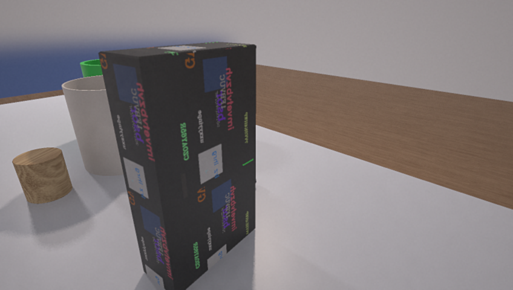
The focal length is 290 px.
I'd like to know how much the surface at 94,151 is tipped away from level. 89 degrees.
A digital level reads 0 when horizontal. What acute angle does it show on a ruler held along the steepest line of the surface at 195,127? 90 degrees.
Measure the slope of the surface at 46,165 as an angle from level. 90 degrees.
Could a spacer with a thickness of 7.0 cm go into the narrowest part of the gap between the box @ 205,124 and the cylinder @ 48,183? Yes.
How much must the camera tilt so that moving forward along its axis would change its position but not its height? 24 degrees.
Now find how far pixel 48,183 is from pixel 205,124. 19.3 cm.
